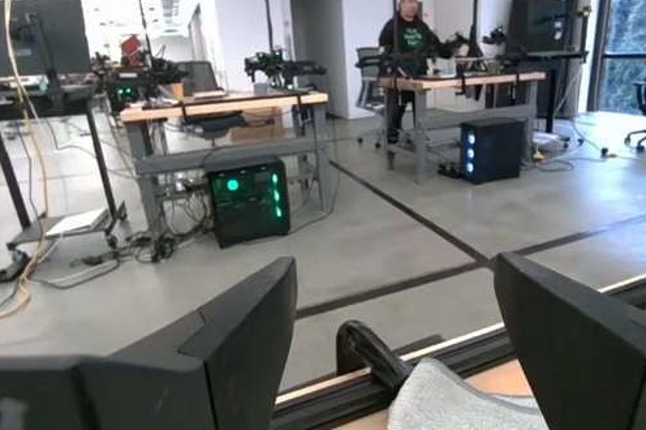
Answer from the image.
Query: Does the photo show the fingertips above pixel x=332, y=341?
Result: Yes
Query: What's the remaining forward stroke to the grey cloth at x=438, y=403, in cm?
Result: About 12.4 cm
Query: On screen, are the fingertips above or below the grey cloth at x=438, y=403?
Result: Above
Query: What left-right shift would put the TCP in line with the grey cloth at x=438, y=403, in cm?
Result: Right by 4.6 cm
